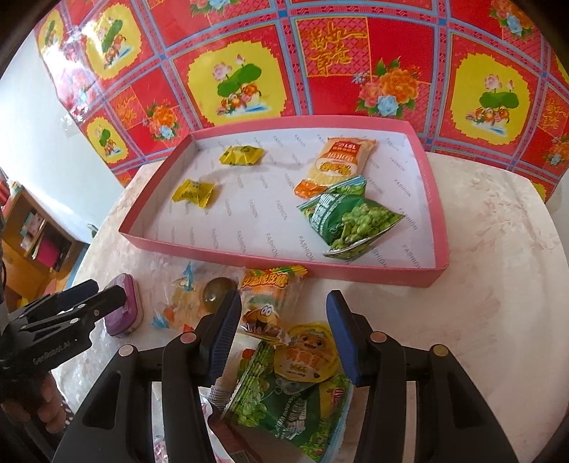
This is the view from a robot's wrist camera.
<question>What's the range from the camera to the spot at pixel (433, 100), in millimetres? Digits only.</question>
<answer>152</answer>
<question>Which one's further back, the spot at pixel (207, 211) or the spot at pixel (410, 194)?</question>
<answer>spot at pixel (207, 211)</answer>
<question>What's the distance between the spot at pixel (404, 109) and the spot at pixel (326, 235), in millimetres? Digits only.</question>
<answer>170</answer>
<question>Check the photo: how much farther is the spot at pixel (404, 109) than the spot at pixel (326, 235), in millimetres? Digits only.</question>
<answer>32</answer>
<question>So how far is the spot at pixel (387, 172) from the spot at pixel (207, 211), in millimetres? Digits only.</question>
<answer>179</answer>
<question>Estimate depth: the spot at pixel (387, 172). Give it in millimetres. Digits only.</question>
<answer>185</answer>
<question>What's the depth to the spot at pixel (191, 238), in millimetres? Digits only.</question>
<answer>190</answer>
